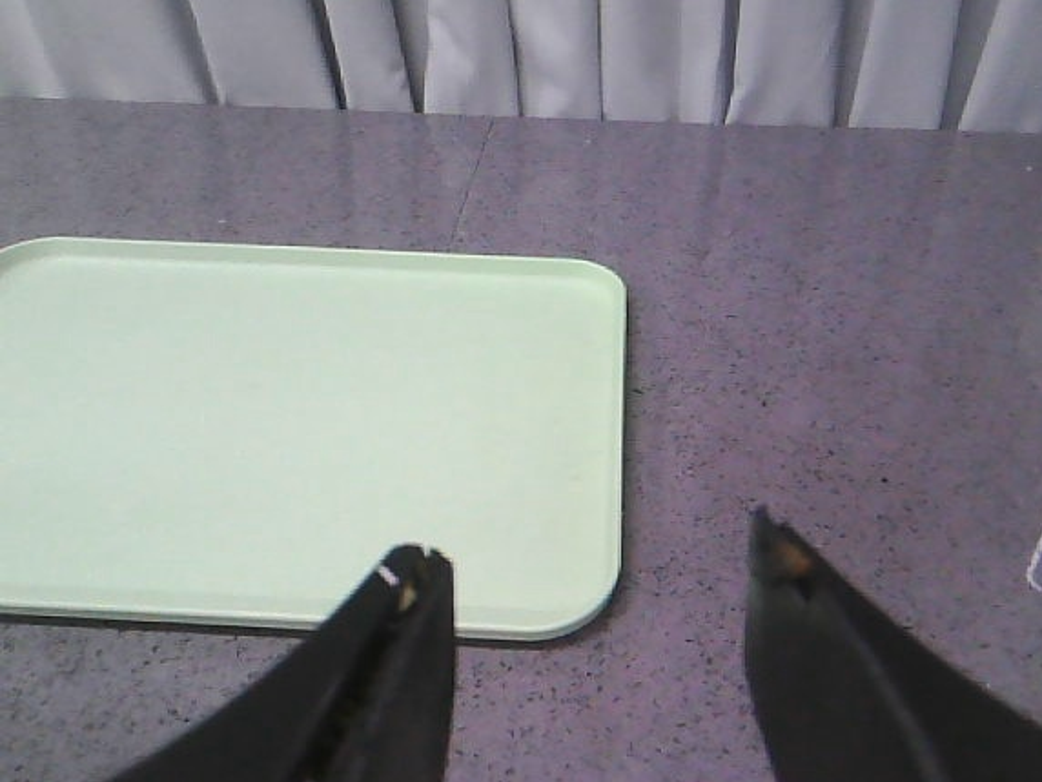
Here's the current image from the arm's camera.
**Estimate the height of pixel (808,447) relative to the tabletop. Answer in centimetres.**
0.0 centimetres

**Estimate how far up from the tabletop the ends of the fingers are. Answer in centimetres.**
19.5 centimetres

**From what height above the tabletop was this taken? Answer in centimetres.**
29.1 centimetres

